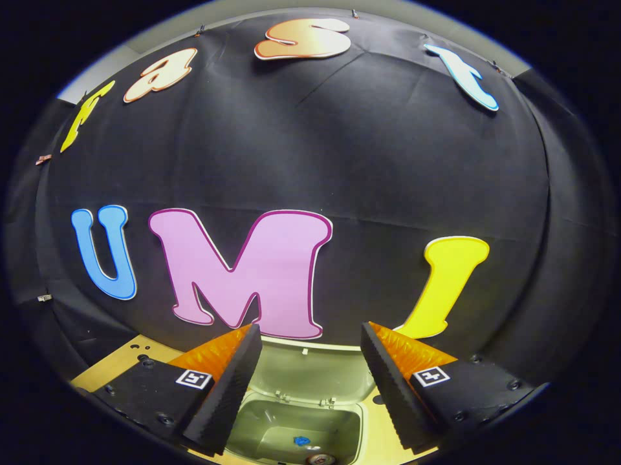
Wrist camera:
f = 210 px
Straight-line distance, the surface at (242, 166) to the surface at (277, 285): 22.8 centimetres.
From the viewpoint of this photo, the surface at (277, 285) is 33.9 centimetres away.
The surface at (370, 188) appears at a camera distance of 29.4 centimetres.
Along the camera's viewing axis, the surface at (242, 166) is 29.4 centimetres out.
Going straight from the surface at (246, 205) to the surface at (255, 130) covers 13.6 centimetres.
